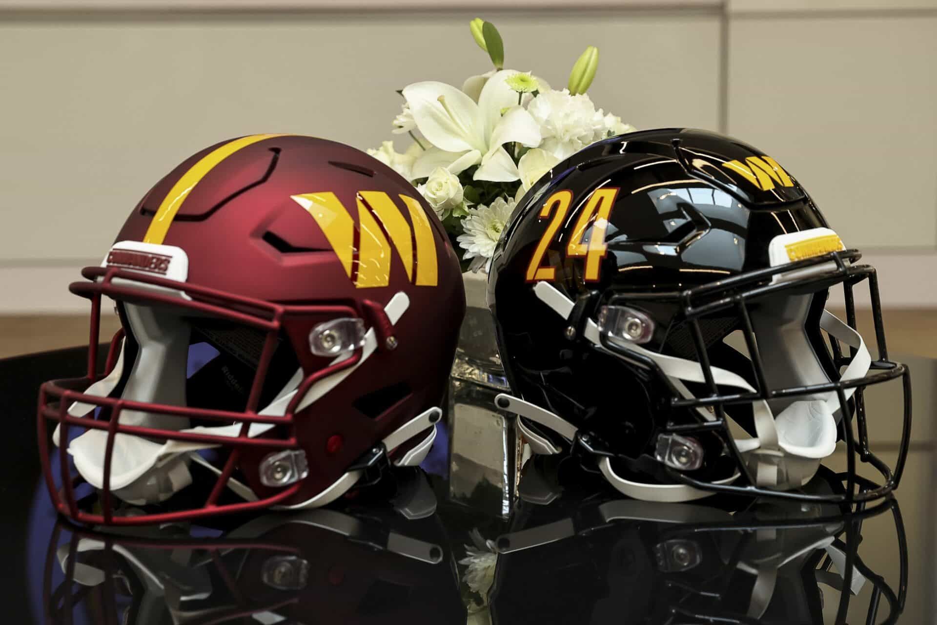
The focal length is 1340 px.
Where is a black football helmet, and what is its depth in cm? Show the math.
Location: (687, 323)
Endpoints: (518, 207), (901, 473)
Size in the image = √((901 - 518)² + (473 - 207)²) = 466 px
Physical size ≈ 32.9 cm
Distance from the camera = focal length · physical size / size in the image = 1340 · 32.9 / 466 = 94.6 cm
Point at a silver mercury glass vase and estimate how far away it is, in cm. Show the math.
Location: (480, 414)
Endpoints: (471, 272), (492, 513)
Size in the image = √((492 - 471)² + (513 - 272)²) = 242 px
Physical size ≈ 19.7 cm
Distance from the camera = focal length · physical size / size in the image = 1340 · 19.7 / 242 = 109.1 cm
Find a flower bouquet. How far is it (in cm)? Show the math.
Location: (492, 140)
Endpoints: (419, 191), (597, 64)
Size in the image = √((597 - 419)² + (191 - 64)²) = 219 px
Physical size ≈ 18.7 cm
Distance from the camera = focal length · physical size / size in the image = 1340 · 18.7 / 219 = 114.4 cm
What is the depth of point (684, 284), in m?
0.913
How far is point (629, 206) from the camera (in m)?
0.943
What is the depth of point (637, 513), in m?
0.901
